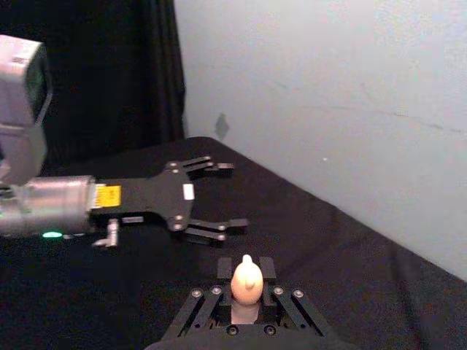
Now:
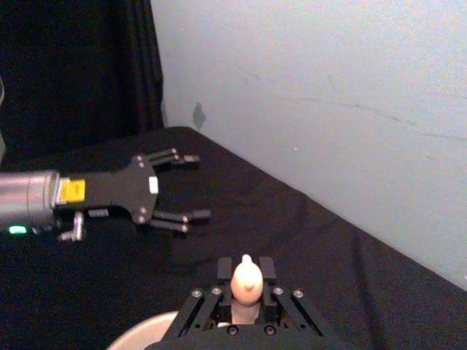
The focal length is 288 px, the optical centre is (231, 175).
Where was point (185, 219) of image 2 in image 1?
[222, 228]
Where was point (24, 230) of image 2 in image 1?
[59, 236]
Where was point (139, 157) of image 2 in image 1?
[173, 164]
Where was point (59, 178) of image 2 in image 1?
[95, 183]
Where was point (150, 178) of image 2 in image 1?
[185, 185]
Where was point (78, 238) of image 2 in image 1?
[112, 244]
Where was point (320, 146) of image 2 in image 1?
[352, 155]
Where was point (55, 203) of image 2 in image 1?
[91, 208]
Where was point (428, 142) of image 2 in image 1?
out of view
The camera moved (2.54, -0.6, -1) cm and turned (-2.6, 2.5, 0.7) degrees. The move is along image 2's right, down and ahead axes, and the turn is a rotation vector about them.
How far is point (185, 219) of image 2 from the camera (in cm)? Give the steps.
In image 1: (222, 228)
Lens distortion: small
With the camera's turn undone = (222, 228) rotated by (2.6, -2.5, -0.7) degrees = (210, 215)
Parallax in x = 210 - 185 = 25 px
Pixels from centre = 210 - 231 = -21 px
Depth = (focal length * move right - pixels from centre * move ahead) / parallax = (288 * 2.54 - (-21) * (-1)) / 25 = (731.52 - 21) / 25 = 710.52 / 25 = 28.4 cm
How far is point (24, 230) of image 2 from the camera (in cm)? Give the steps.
In image 1: (59, 236)
Lens distortion: small
With the camera's turn undone = (59, 236) rotated by (2.6, -2.5, -0.7) degrees = (44, 226)
Parallax in x = 44 - 24 = 20 px
Pixels from centre = 44 - 231 = -187 px
Depth = (focal length * move right - pixels from centre * move ahead) / parallax = (288 * 2.54 - (-187) * (-1)) / 20 = (731.52 - 187) / 20 = 544.52 / 20 = 27.2 cm
